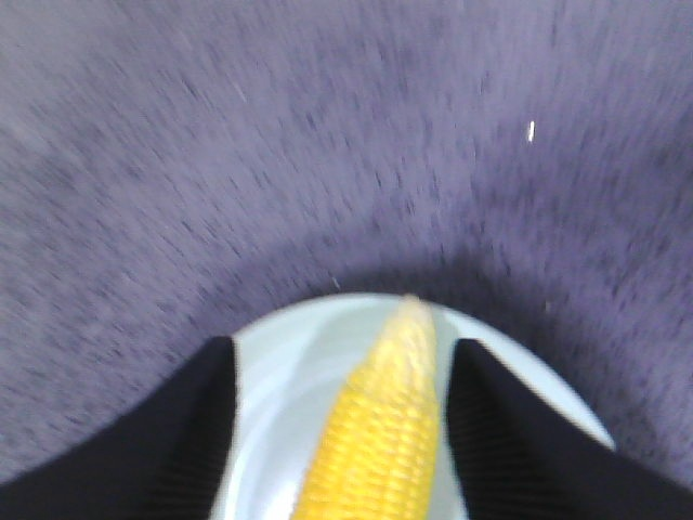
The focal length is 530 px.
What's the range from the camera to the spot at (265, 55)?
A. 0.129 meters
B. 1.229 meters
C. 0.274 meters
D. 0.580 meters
C
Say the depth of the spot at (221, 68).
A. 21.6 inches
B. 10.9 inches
B
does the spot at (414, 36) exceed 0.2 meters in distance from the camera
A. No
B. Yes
B
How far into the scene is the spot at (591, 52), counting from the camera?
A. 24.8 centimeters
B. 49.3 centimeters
A
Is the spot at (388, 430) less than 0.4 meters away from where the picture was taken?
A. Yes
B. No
A
